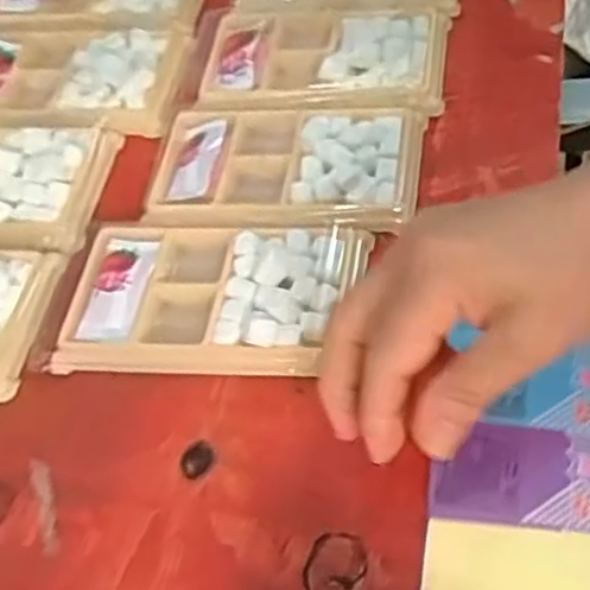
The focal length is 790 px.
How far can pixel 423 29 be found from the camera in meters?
0.448

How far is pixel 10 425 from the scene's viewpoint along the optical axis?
1.204ft

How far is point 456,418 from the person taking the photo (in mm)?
269

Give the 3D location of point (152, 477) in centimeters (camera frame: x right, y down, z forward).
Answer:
(-5.7, 7.7, 33.7)

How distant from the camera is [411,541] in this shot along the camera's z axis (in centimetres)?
29.5

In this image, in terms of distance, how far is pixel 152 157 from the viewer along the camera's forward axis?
442 millimetres

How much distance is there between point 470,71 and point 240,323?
0.198 metres

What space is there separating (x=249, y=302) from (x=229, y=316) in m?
0.011

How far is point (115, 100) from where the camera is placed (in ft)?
1.515

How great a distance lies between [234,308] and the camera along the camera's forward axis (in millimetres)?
365

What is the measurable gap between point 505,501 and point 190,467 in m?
0.130

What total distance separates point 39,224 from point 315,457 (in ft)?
0.630

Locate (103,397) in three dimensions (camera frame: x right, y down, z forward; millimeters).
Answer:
(-82, 46, 365)

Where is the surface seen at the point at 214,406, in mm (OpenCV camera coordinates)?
(-33, 49, 350)

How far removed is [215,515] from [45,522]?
71 millimetres

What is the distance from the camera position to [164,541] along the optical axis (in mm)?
319

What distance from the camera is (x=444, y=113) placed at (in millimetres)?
421
